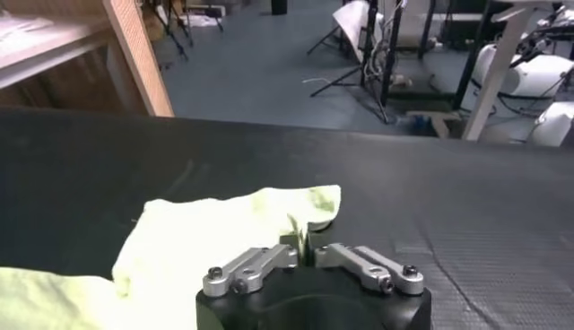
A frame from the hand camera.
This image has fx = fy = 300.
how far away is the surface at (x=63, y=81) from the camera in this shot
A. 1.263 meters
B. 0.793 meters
A
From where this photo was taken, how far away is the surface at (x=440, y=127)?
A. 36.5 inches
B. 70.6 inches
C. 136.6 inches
B
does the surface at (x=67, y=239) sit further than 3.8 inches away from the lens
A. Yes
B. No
A
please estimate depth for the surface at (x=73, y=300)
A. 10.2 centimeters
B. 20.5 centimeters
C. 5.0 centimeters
B
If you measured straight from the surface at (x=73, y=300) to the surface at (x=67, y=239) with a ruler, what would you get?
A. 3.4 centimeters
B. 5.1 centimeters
B
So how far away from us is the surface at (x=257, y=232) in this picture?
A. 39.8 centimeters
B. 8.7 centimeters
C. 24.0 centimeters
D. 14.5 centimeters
C
